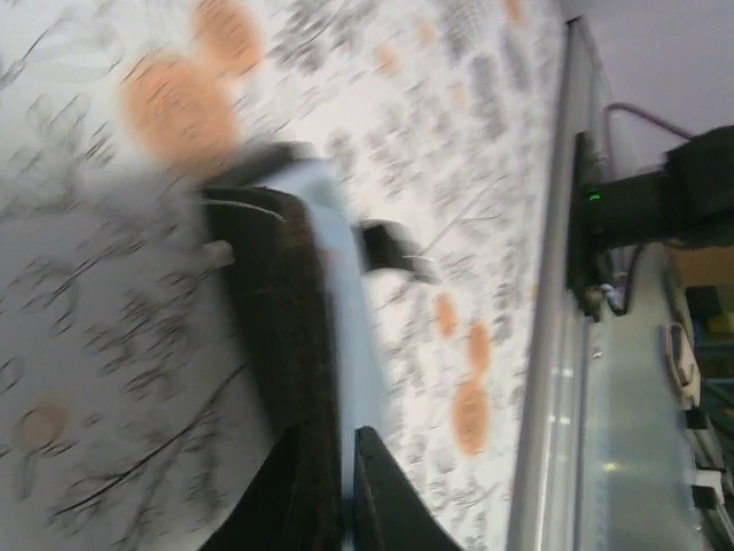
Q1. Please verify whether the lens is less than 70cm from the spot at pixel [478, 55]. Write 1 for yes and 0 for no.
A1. 1

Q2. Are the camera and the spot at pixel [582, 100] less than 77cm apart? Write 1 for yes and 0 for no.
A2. 1

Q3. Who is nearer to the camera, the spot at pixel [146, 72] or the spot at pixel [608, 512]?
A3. The spot at pixel [146, 72].

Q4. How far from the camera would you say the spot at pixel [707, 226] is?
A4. 41.8cm.

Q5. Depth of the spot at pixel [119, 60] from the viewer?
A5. 13.4cm.

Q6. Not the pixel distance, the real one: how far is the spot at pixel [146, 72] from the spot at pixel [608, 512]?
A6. 45.8cm.

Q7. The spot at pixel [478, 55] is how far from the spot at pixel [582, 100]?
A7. 28.7cm.

